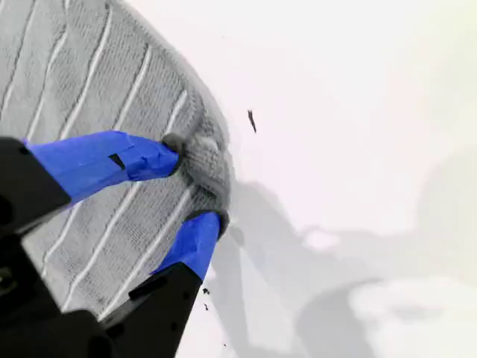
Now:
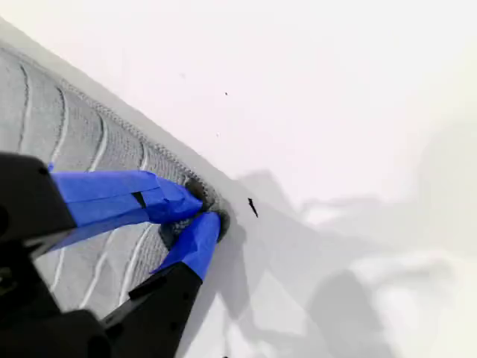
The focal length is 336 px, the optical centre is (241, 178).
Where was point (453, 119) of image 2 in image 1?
out of view
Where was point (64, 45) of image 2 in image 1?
out of view
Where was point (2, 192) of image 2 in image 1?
on the gripper
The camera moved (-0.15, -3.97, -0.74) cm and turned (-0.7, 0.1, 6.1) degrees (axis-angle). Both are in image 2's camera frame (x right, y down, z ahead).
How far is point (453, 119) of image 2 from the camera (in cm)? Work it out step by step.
Match in image 1: out of view, so can't triangulate
Estimated depth ≈ 11.4 cm
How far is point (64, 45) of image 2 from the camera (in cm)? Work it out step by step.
Match in image 1: out of view, so can't triangulate
Estimated depth ≈ 18.0 cm
